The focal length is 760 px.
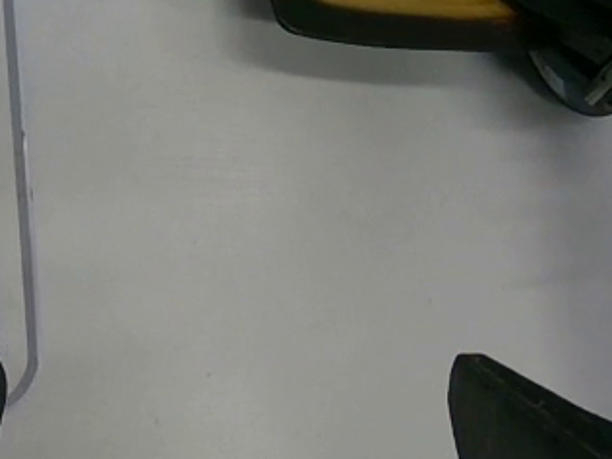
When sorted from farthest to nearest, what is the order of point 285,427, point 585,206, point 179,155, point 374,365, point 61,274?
point 585,206 > point 374,365 > point 285,427 > point 179,155 > point 61,274

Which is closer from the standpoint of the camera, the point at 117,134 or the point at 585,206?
the point at 117,134

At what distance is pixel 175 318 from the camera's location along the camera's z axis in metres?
0.406

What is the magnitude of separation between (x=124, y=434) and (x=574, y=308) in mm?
406

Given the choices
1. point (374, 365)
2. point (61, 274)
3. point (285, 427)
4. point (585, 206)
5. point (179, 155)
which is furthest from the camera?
point (585, 206)

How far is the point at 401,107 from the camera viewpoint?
514 mm

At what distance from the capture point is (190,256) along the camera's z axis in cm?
41.2

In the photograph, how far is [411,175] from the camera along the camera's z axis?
519 millimetres

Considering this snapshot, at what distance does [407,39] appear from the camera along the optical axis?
43.1 centimetres

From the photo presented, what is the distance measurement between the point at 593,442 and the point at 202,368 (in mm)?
337

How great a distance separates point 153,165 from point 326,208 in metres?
0.119

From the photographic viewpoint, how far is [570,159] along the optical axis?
2.084 feet

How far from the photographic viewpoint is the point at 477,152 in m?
0.562

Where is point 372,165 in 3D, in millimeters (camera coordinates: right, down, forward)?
(42, -41, 497)

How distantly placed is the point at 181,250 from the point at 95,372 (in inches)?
3.14

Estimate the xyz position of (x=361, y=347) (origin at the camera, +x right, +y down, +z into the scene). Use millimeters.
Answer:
(35, 77, 490)

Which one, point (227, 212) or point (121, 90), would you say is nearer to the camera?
point (121, 90)

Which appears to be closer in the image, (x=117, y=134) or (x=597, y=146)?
(x=117, y=134)

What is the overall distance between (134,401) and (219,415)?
5.5 centimetres

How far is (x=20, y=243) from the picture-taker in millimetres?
354

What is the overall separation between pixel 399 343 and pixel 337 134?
14.6cm

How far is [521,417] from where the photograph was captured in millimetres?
111

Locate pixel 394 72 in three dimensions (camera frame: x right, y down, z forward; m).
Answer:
(0.057, -0.102, 0.511)
